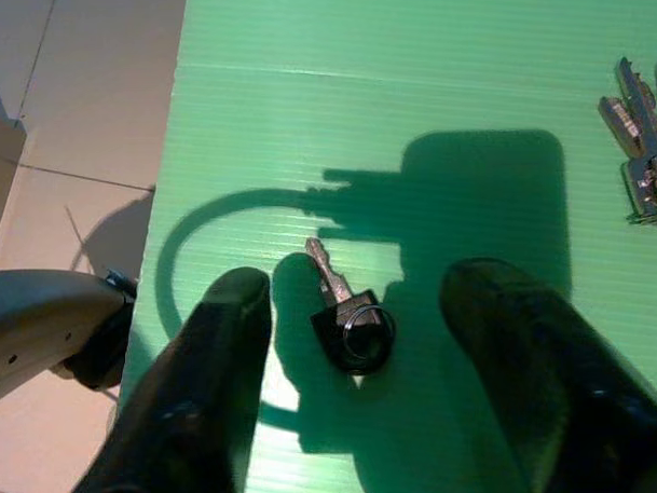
Input: How far back from the lens is the black-headed key located at [347, 311]? A rough figure will do.
Output: 0.13 m.
Input: i need the depth for pixel [404, 398]
A rough figure will do.
Output: 0.13 m.
Input: the depth at pixel [226, 60]? A rough figure will do.
Output: 0.15 m.
Input: How far away does pixel [539, 243] sit from the point where this was shot? A rough figure will do.
Output: 0.13 m.
Input: How far is pixel [508, 187] from me, looking through this camera? A rough figure will do.
Output: 0.13 m.
Input: Check whether the distance from the camera to pixel [380, 140] exceeds 0.06 m.
Output: Yes.
Input: How long would a straight line from the black-headed key located at [347, 311] to pixel [539, 243] be? A rough figure will do.
Output: 0.06 m.
Input: Can you tell if pixel [242, 88] is more than 0.067 m away from the camera?
Output: Yes.
